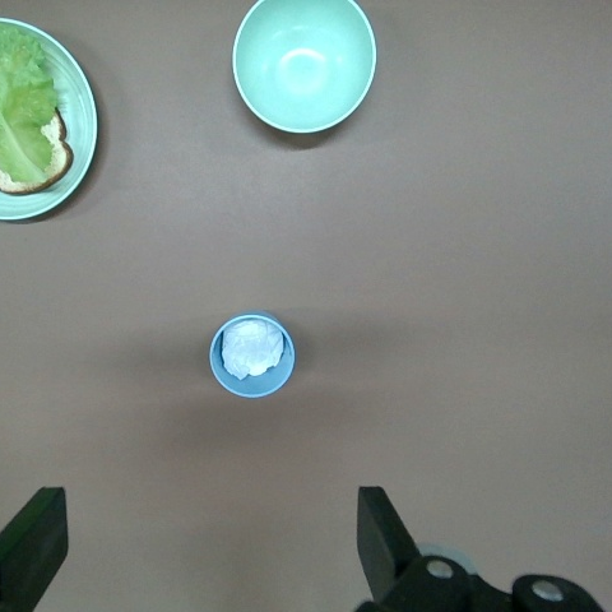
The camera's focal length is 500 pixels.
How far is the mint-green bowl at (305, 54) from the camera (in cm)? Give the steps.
Real span ≈ 13.5 cm
Edge pixels: (233, 66), (375, 66)
Span in pixels = 375 - 233 = 142 px
Distance from the camera = focal length × real span / span in pixels = 500 × 13.5 / 142 = 47.5 cm
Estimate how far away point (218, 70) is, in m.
0.518
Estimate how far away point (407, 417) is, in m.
0.572
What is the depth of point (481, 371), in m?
0.561
